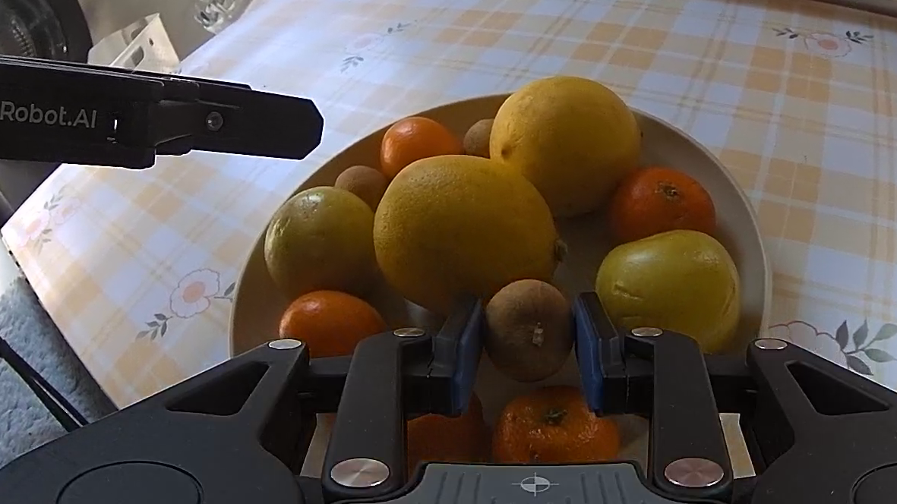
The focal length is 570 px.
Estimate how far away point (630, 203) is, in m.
0.20
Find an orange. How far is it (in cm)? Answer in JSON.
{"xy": [328, 319], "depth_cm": 17.1}
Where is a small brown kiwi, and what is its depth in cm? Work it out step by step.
Position in the image: (526, 344)
Edges: (528, 279), (528, 382)
Apparent size = 382 − 279 = 103 px
True size ≈ 2.3 cm
Distance = focal length × true size / apparent size = 570 × 2.3 / 103 = 12.7 cm
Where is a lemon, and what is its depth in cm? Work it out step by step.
Position in the image: (564, 131)
Edges: (516, 92), (618, 183)
Apparent size = √((618 − 516)² + (183 − 92)²) = 137 px
True size ≈ 5.2 cm
Distance = focal length × true size / apparent size = 570 × 5.2 / 137 = 21.6 cm
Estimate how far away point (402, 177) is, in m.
0.18
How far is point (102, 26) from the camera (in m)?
1.19
